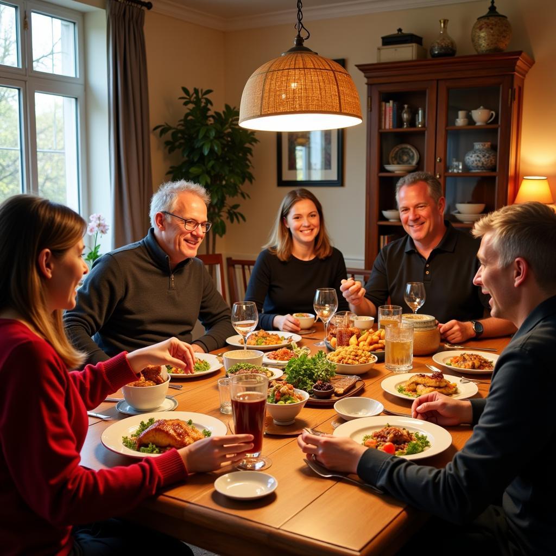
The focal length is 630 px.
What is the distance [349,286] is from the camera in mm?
2631

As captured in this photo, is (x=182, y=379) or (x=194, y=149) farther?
(x=194, y=149)

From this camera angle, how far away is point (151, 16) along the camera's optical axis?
15.5ft

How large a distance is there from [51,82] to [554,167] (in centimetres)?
348

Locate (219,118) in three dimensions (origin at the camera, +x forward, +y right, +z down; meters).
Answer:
(4.81, -0.45, -1.23)

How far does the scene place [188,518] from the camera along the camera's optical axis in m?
1.21

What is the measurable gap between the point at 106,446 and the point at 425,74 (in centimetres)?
361

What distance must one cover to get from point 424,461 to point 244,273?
3.11 metres

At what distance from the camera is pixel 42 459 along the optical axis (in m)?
1.14

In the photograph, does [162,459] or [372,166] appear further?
[372,166]

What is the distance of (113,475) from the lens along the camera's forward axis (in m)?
1.23

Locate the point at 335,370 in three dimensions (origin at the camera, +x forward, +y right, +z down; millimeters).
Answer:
(1966, 182, 289)

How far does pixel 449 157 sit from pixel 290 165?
150cm

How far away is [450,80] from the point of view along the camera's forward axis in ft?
13.8

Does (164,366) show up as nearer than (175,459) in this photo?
No

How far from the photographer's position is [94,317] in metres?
2.31

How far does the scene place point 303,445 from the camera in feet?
4.57

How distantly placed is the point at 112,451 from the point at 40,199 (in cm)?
58

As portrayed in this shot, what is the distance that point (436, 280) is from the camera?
9.78 feet

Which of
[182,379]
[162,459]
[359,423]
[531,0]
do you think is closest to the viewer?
[162,459]

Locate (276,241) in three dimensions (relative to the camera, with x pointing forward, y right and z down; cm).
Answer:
(337, -1, -20)

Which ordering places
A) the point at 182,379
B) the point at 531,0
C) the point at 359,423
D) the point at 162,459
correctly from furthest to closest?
the point at 531,0 > the point at 182,379 > the point at 359,423 > the point at 162,459

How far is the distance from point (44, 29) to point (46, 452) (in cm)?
378
